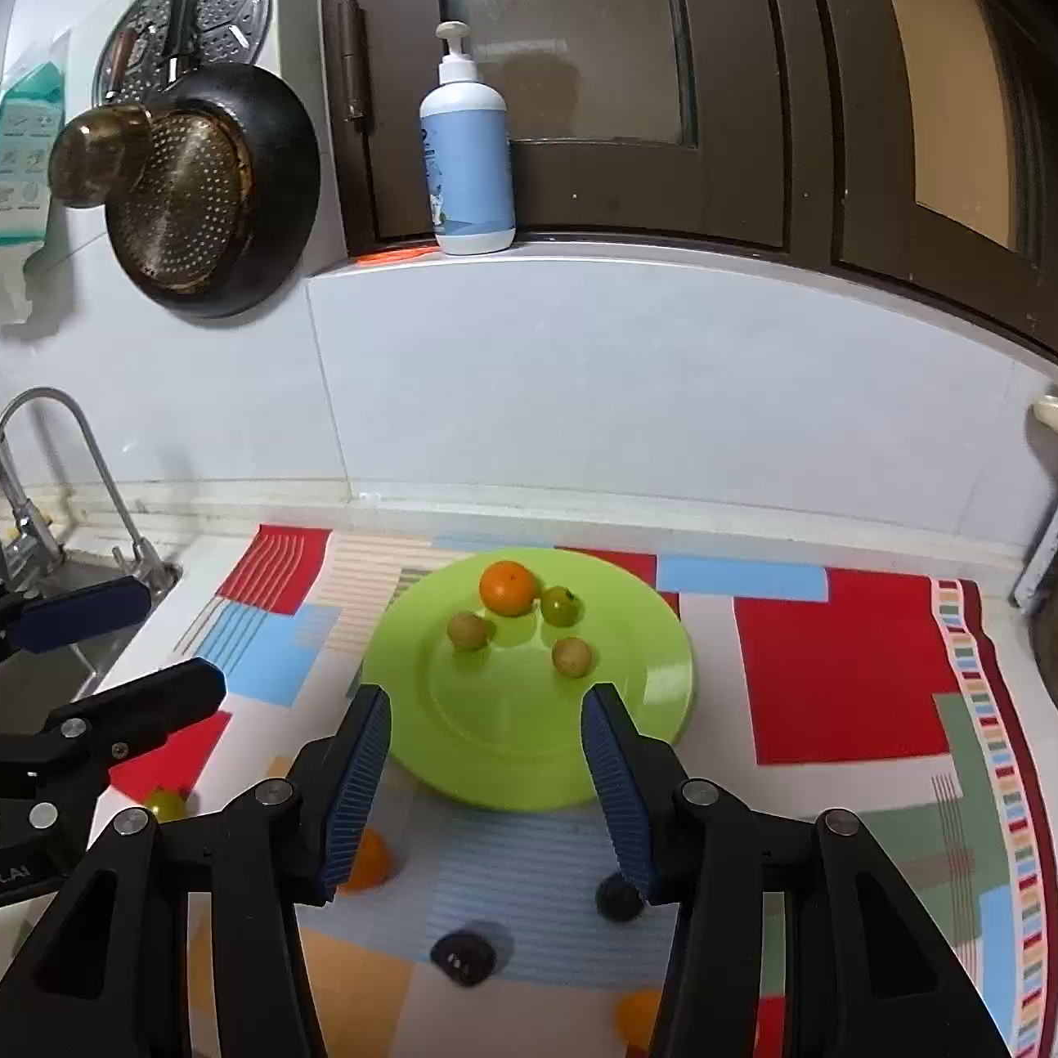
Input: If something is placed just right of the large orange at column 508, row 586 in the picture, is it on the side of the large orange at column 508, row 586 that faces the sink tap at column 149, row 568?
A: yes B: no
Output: B
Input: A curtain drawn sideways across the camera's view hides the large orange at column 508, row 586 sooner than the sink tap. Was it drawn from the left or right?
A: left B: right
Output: B
